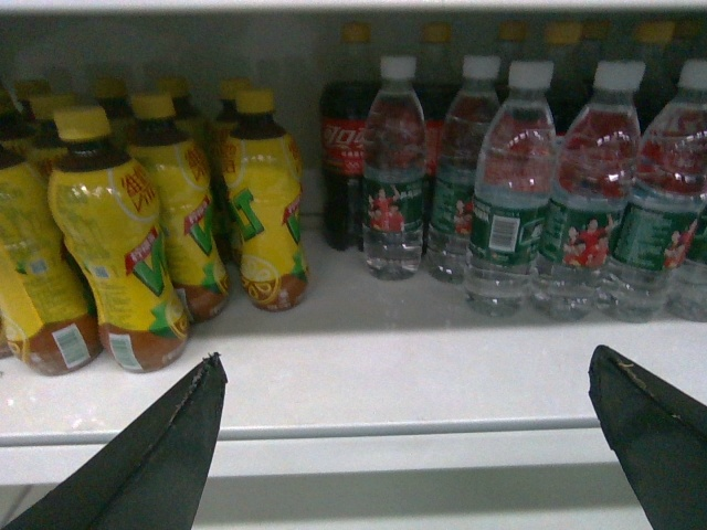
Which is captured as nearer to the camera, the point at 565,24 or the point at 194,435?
the point at 194,435

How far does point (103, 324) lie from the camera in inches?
13.24

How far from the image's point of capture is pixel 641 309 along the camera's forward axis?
0.410 m

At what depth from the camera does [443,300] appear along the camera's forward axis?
459mm

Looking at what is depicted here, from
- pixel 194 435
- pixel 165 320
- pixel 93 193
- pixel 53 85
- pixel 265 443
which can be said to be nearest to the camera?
pixel 194 435

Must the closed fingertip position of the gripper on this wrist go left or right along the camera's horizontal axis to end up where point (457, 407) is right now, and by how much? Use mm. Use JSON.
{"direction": "right", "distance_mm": 62}

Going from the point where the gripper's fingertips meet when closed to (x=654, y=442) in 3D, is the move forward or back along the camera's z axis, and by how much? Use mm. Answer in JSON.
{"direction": "back", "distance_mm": 19}

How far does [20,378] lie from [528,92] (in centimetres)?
46.8

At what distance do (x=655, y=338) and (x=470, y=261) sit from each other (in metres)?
0.181

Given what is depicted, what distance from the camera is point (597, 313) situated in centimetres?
43.6

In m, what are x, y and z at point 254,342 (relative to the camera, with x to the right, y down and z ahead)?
(-0.098, 0.058, 0.398)

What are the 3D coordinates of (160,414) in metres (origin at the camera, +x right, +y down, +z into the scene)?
(-0.036, 0.024, 0.078)

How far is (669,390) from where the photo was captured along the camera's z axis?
83mm

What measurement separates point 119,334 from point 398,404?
0.218 meters

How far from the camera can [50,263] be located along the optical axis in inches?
12.63

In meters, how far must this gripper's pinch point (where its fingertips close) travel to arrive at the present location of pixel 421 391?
0.261

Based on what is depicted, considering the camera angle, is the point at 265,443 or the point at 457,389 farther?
the point at 457,389

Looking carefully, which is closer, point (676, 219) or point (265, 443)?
point (265, 443)

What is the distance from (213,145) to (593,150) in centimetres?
32.0

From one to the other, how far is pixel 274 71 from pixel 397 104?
182 millimetres

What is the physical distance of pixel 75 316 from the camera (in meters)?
0.348

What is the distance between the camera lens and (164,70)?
19.54 inches

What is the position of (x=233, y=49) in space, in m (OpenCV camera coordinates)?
(-0.145, -0.258, 0.491)

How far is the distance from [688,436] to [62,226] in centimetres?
34.2

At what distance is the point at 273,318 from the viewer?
430 mm

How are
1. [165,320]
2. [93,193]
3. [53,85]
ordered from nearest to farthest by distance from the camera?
[93,193] → [165,320] → [53,85]

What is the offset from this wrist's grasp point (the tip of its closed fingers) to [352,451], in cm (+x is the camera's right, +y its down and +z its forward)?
(-1.6, 10.1, 21.7)
